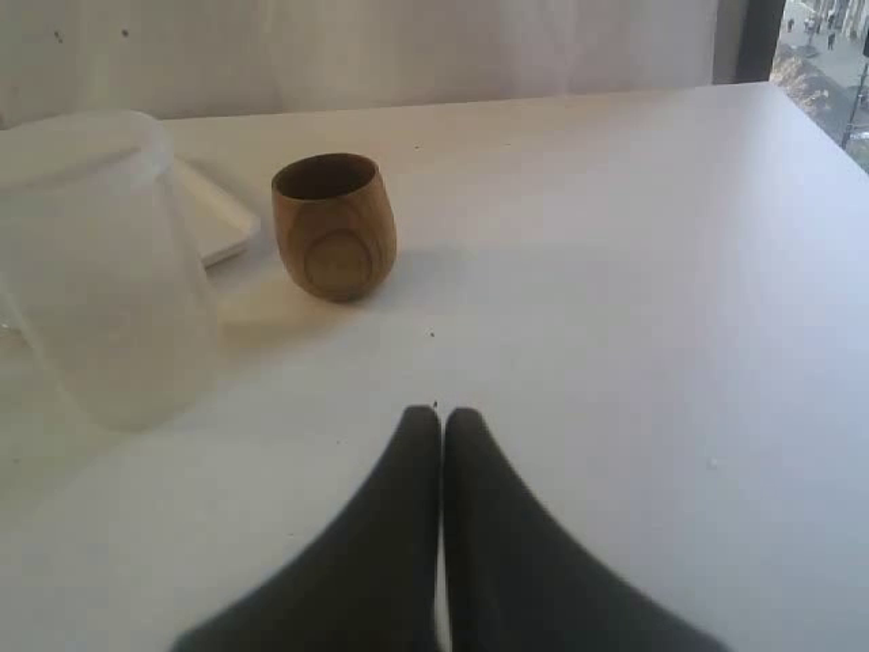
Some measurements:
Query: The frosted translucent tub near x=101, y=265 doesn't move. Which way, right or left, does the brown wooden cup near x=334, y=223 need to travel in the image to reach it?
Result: Left.
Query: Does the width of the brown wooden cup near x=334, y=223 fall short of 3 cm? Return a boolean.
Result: False
